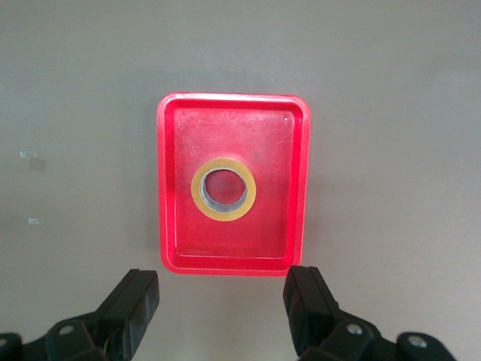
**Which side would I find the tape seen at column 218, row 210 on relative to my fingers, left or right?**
left

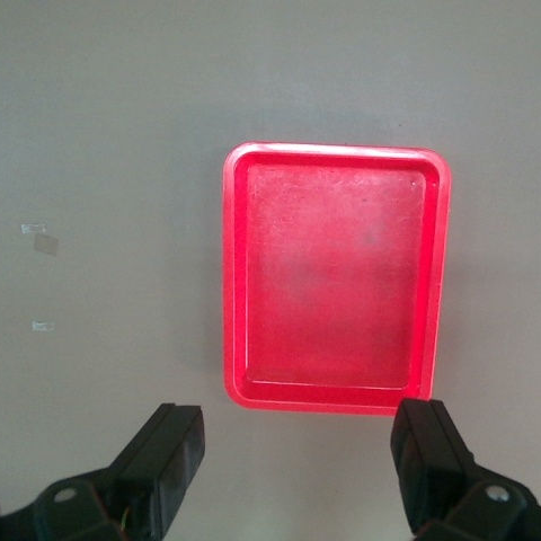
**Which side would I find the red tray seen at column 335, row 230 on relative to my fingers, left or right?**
right

